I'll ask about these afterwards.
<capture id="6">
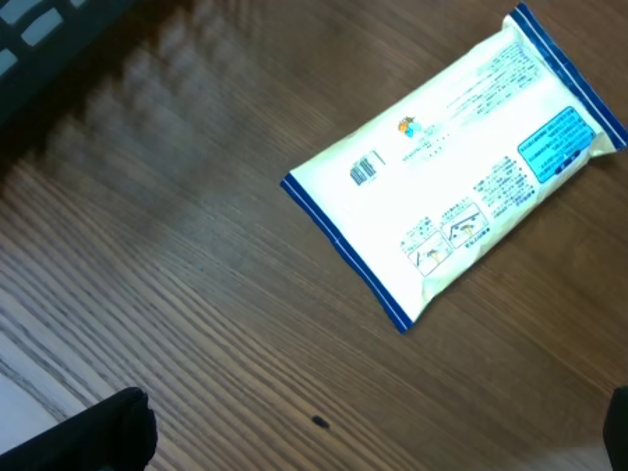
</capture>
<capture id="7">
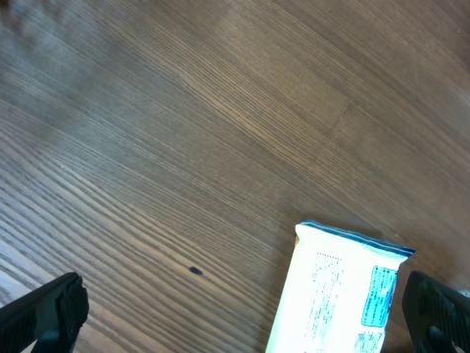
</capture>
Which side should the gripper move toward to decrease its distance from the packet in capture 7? Right.
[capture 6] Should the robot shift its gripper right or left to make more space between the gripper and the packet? Left.
